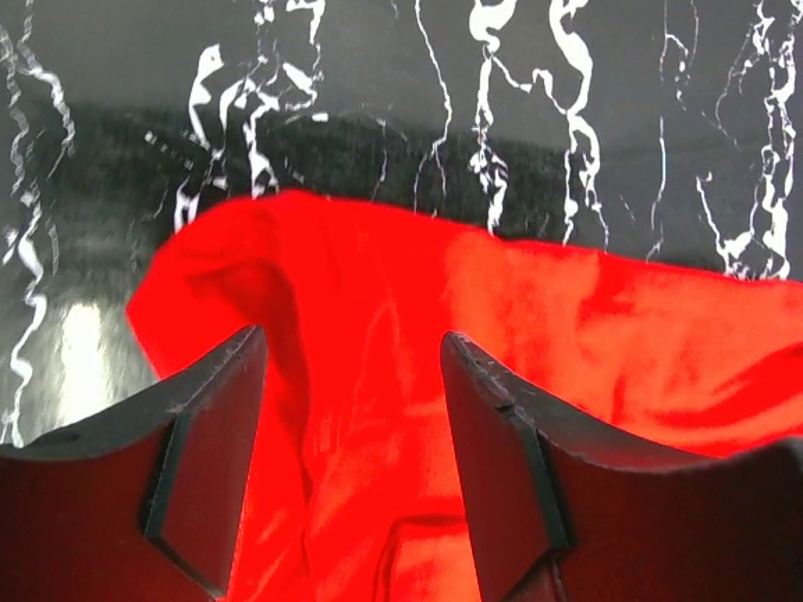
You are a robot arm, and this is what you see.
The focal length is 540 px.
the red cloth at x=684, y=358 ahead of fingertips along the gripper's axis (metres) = 0.06
